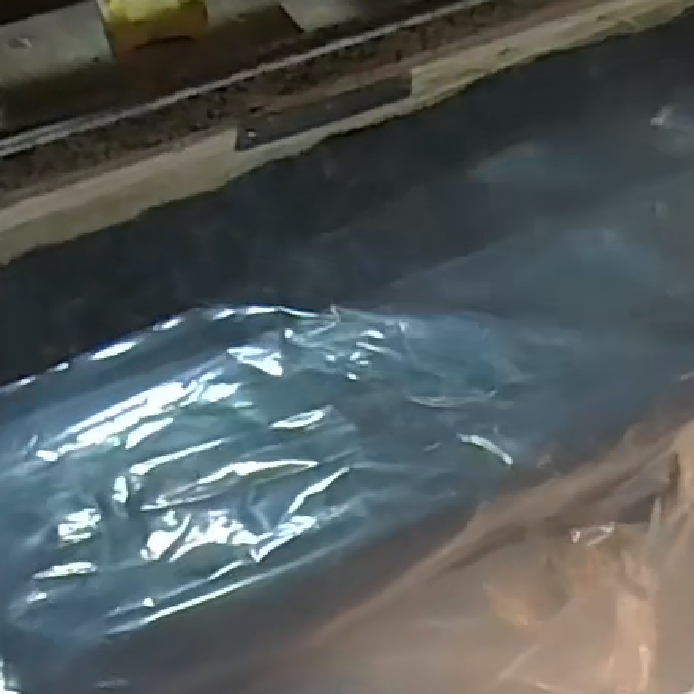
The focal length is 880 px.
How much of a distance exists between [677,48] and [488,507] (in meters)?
0.27

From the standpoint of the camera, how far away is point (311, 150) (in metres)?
0.42

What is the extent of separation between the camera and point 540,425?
34.4cm

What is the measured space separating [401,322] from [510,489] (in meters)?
0.08

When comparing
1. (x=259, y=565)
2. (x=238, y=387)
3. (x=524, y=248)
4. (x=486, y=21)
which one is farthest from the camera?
(x=486, y=21)

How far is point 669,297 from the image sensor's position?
0.38 m

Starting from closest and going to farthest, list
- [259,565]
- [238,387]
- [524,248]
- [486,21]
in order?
[259,565] → [238,387] → [524,248] → [486,21]

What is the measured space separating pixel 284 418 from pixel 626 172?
0.20 metres

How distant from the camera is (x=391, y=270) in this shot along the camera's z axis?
15.13 inches

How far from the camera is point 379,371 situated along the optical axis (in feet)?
1.17

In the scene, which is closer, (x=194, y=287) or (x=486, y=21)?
(x=194, y=287)

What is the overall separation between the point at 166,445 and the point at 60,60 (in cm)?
20.6

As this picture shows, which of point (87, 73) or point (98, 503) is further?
point (87, 73)

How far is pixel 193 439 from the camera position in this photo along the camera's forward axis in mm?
337

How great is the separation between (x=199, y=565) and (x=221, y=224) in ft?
0.52

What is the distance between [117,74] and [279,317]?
0.480 ft

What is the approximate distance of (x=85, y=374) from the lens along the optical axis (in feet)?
1.17

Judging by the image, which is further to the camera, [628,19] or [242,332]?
[628,19]

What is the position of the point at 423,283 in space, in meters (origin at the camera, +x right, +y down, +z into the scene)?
(0.033, -0.027, 0.381)

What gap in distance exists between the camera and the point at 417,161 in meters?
0.42

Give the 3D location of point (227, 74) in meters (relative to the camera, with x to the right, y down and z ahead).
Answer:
(-0.056, -0.127, 0.417)

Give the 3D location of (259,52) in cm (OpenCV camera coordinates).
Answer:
(-4.2, -13.9, 42.4)

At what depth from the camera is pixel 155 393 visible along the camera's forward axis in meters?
0.35
